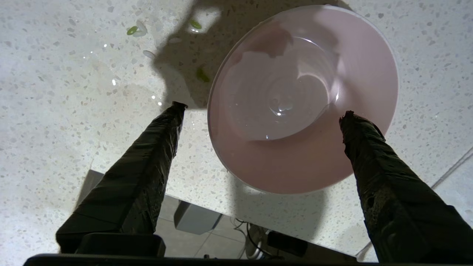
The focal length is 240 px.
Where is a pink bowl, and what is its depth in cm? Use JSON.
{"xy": [354, 74], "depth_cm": 16.6}
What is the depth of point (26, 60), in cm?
16.4
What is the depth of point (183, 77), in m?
0.183
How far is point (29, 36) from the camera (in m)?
0.157
